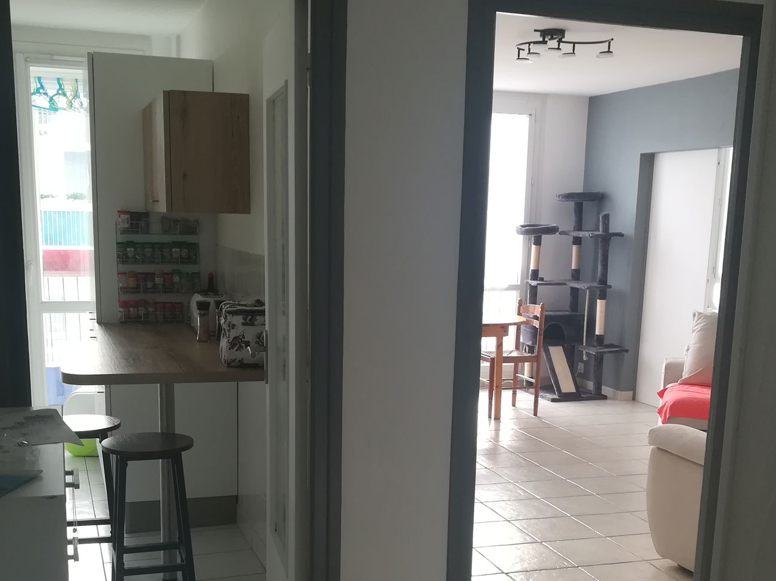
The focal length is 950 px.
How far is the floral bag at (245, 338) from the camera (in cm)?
359.6
